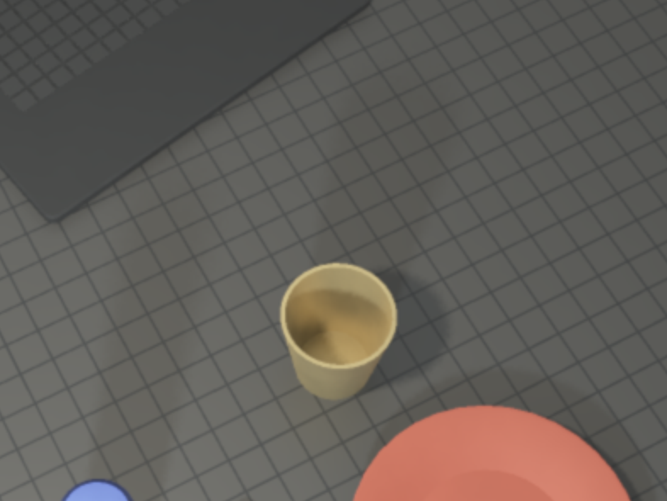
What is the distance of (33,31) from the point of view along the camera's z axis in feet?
4.526

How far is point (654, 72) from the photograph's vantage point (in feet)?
4.597

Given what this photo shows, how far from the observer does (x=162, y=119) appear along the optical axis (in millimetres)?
1344

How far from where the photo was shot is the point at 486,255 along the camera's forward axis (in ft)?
4.308

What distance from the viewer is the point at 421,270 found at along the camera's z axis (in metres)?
1.304

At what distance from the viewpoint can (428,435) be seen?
1.223 metres

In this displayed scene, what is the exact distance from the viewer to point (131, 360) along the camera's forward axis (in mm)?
1256
